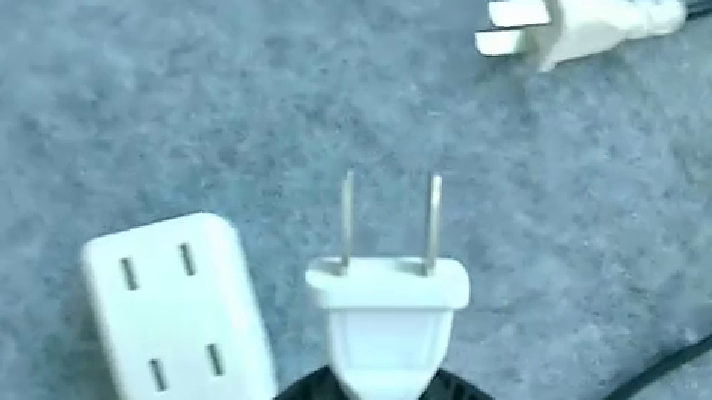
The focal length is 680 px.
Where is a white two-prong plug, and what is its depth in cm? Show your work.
Location: (391, 305)
Edges: (328, 346), (452, 316)
Size in the image = √((452 − 328)² + (346 − 316)²) = 128 px
Actual size ≈ 2.1 cm
Distance = focal length × actual size / size in the image = 680 × 2.1 / 128 = 11.2 cm
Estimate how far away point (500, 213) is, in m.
0.17
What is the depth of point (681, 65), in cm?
18.1
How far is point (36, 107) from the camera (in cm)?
16.0
